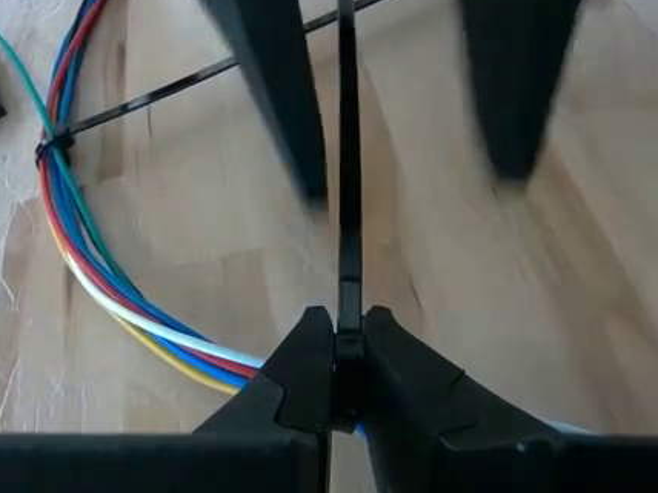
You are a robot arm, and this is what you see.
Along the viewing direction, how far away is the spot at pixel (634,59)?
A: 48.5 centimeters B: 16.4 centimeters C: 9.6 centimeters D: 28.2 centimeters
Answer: B
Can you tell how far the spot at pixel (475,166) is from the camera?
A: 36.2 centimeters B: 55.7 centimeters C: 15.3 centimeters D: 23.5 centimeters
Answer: C
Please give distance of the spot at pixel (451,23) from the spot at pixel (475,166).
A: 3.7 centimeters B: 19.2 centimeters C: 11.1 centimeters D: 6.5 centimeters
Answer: D
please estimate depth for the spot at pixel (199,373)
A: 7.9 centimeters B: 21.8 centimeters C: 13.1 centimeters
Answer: C
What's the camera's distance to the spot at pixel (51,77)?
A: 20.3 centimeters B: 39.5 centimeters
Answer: A
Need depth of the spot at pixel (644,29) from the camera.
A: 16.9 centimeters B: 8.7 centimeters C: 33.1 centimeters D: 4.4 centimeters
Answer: A
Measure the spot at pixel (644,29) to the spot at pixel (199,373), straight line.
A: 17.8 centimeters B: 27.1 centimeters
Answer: A
